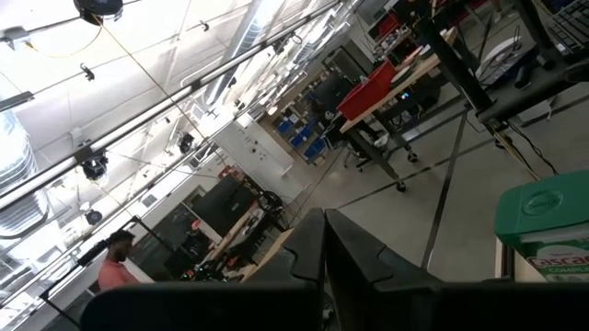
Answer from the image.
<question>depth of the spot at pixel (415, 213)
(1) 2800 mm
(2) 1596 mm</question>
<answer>1</answer>
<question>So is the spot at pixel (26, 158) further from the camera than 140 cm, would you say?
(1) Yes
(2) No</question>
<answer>1</answer>
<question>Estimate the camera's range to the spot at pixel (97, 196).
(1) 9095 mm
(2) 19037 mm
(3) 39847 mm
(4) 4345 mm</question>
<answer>4</answer>
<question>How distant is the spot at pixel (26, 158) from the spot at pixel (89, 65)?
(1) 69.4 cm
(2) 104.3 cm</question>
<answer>2</answer>
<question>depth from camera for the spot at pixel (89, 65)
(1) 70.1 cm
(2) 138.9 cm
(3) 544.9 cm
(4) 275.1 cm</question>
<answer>4</answer>
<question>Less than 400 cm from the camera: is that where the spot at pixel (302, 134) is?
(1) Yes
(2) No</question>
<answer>2</answer>
